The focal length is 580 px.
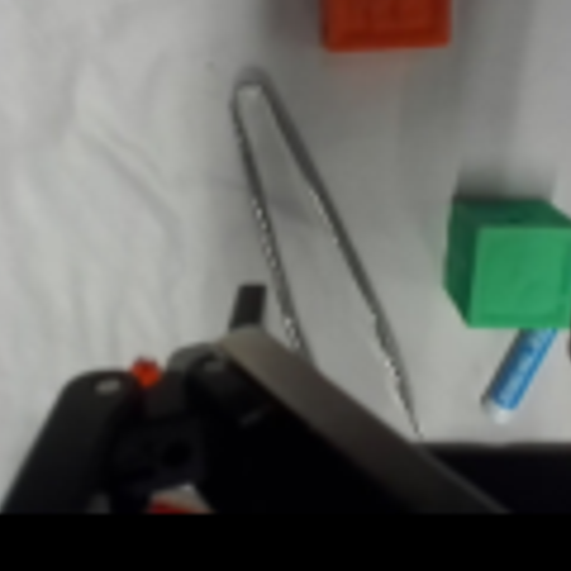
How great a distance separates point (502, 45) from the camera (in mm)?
293

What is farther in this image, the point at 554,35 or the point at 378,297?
the point at 378,297

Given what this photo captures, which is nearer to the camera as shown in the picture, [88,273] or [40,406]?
[88,273]

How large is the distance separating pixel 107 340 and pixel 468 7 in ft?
0.931

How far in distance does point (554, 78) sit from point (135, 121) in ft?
0.757

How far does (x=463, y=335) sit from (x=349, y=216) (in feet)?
0.347

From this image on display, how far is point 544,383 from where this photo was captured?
0.370 metres

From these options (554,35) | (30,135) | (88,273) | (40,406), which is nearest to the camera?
(554,35)

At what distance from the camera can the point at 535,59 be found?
29.5 cm

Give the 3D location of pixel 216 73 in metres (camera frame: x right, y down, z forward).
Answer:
(-0.037, -0.114, 0.301)

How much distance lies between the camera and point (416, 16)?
0.803ft

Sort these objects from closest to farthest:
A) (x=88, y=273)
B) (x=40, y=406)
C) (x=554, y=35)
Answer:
(x=554, y=35), (x=88, y=273), (x=40, y=406)

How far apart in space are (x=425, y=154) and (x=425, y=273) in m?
0.072

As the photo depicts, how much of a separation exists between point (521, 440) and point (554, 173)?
17.9cm

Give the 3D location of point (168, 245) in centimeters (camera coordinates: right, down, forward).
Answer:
(-6.8, -2.4, 33.9)

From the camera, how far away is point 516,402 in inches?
14.37

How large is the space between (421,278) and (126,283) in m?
0.176

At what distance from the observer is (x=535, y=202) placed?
1.047ft

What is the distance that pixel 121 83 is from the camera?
0.304 m

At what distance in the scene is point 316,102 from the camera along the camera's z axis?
0.306 metres

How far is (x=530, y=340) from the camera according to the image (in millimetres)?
351

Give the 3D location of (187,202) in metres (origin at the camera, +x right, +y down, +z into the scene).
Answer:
(-0.056, -0.048, 0.329)

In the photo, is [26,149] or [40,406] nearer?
[26,149]
